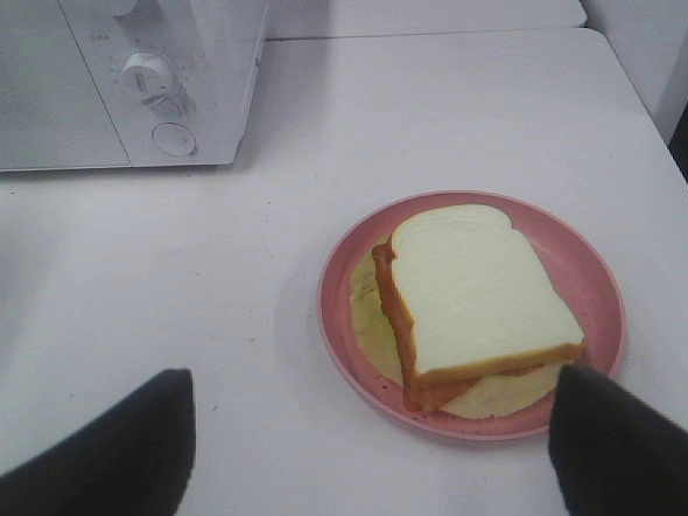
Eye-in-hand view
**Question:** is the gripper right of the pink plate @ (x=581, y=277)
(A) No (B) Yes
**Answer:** (A)

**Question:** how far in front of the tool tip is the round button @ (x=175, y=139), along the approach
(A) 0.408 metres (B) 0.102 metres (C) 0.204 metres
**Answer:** (A)

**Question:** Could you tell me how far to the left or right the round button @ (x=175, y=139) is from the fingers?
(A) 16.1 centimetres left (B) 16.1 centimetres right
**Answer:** (A)

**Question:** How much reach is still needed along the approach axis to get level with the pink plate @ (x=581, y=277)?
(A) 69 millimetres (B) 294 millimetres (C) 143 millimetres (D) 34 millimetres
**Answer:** (B)

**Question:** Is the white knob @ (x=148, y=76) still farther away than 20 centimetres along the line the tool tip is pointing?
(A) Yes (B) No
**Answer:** (A)

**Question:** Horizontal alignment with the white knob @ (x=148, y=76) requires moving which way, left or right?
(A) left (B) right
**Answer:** (A)

